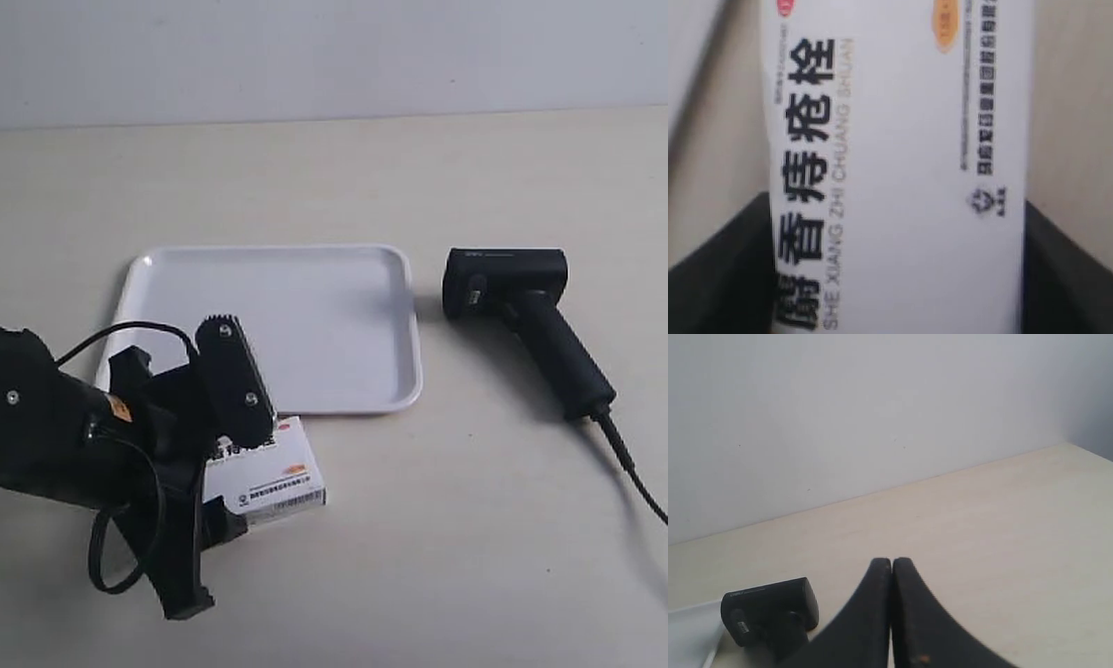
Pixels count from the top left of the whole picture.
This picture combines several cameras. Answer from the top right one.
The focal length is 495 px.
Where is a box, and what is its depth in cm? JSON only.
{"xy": [893, 110], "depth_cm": 8.7}
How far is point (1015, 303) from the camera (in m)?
0.07
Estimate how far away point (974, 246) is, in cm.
8.6
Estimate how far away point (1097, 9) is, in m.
0.12
